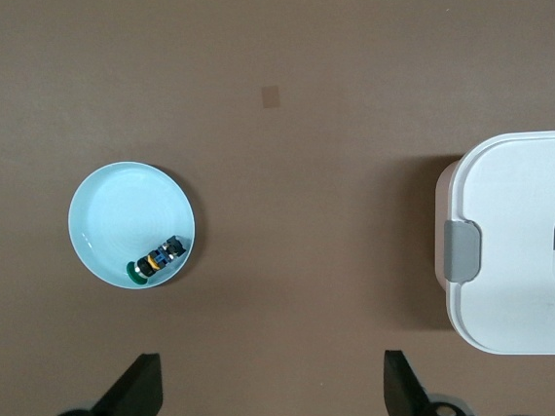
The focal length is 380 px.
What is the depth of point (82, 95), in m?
0.540
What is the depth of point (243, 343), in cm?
57.8
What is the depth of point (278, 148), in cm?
53.7
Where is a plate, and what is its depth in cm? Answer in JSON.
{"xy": [111, 212], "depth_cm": 55.6}
